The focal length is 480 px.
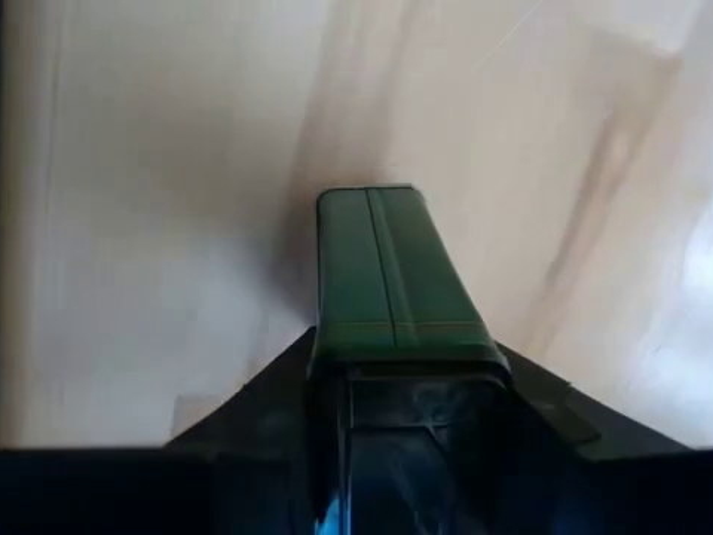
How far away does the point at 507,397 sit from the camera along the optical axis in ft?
0.25

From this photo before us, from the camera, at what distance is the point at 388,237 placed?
111 mm

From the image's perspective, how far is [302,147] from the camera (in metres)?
0.13

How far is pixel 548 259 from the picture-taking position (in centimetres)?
17.7

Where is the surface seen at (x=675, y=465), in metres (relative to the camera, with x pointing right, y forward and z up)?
(0.030, 0.045, -0.019)

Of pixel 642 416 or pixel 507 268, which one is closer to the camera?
pixel 507 268

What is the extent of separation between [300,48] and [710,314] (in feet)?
0.70

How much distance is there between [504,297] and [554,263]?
0.075 feet

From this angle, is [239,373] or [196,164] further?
[239,373]

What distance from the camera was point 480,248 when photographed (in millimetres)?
166

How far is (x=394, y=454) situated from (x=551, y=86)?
12.8 cm

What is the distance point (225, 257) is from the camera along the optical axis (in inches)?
5.48

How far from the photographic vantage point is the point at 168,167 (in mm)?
125

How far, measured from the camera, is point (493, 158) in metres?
0.15

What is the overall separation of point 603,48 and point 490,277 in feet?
0.27

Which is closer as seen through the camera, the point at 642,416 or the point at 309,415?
the point at 309,415

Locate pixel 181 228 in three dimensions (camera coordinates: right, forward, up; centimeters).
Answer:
(-4.8, 13.2, 1.1)

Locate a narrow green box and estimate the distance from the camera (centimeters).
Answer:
(389, 283), 9.3 centimeters
